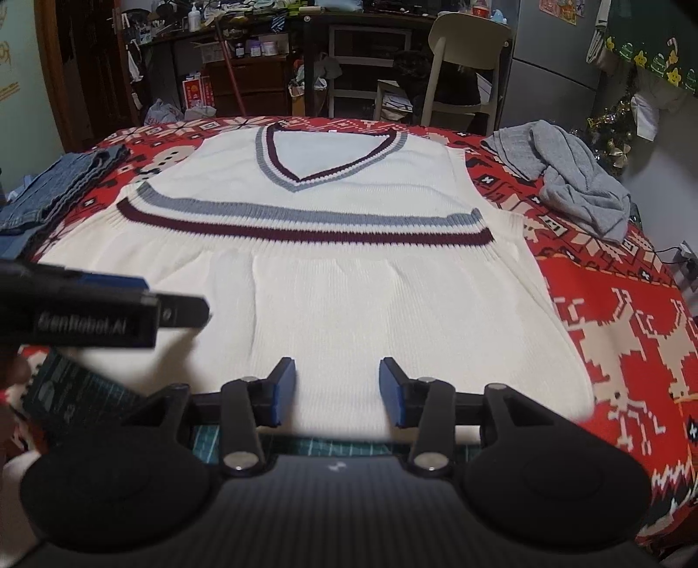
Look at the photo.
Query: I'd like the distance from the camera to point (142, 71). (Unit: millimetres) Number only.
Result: 1404
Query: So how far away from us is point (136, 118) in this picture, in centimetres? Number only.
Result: 155.1
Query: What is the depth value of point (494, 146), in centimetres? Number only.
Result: 41.1
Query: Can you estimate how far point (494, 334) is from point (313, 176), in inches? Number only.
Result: 9.1
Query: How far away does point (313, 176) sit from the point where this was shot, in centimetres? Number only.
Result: 31.7
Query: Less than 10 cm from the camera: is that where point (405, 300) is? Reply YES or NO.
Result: NO
